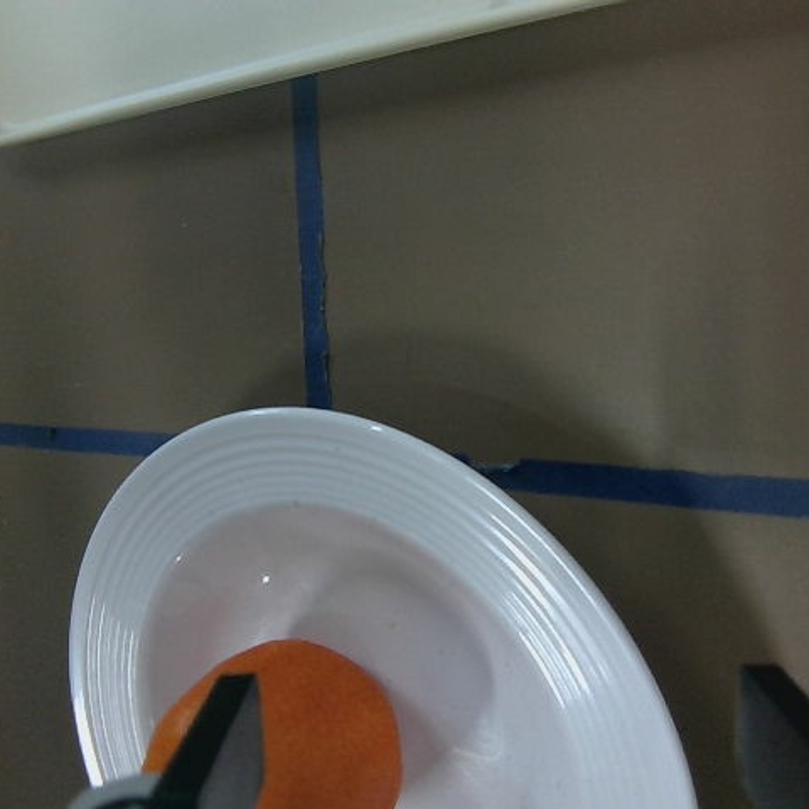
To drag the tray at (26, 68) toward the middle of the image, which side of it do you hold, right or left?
Right.
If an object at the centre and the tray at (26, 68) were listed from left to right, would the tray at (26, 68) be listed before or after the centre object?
Before.
